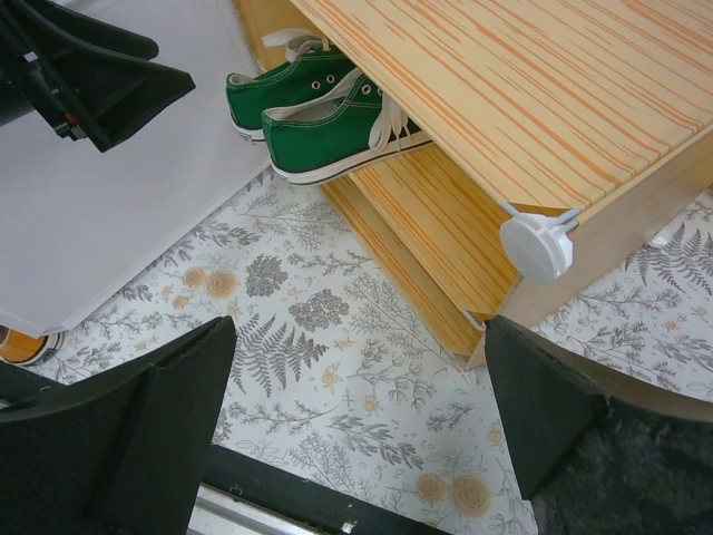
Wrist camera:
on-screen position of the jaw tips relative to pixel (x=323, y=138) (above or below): below
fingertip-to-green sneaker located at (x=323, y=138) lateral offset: left 3.5 cm
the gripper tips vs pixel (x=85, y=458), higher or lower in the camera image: higher
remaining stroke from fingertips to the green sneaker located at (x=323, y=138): 27.7 cm
